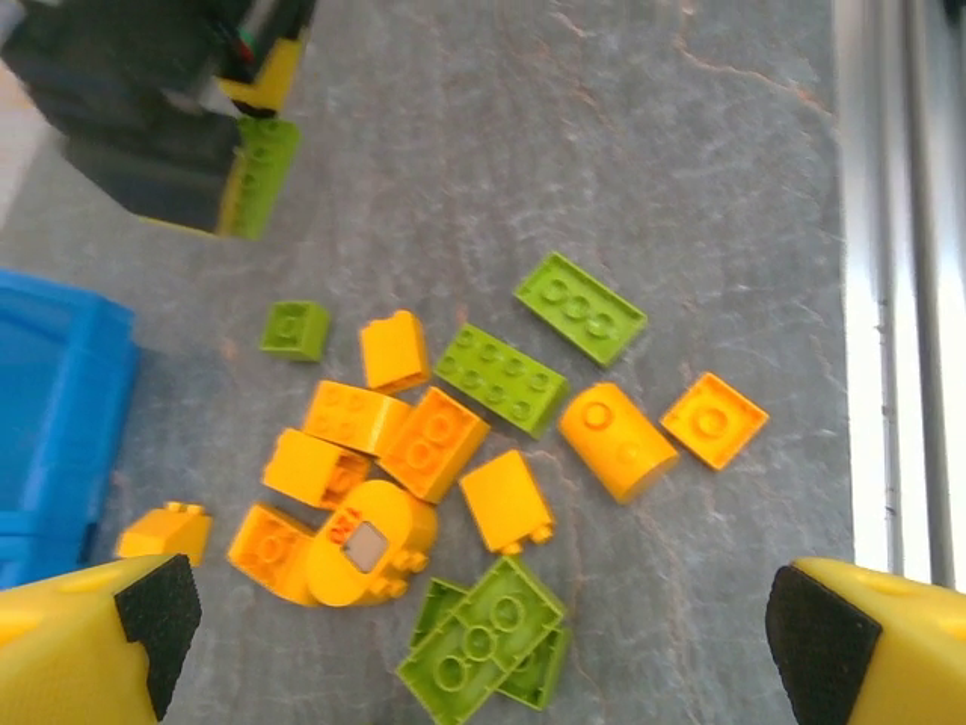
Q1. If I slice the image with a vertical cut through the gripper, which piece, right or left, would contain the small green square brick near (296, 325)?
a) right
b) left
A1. b

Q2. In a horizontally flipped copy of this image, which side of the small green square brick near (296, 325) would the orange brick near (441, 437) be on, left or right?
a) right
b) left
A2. b

